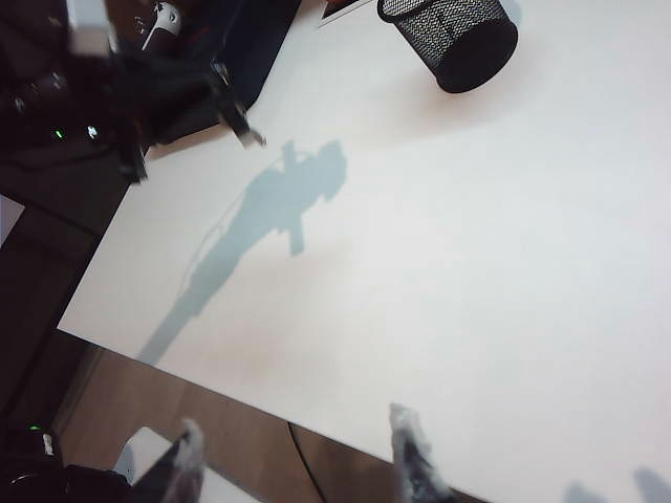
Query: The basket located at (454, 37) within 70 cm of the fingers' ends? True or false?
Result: true
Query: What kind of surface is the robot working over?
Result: A white tabletop.
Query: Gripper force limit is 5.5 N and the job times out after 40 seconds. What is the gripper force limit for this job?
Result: The gripper force limit is 5.5 N.
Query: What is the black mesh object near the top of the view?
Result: It looks like a mesh pen holder or small basket.
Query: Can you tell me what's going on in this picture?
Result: A blurry dark robot arm reaches in at the left over a mostly bare white table, casting a shadow on it, with a black mesh container near the top.
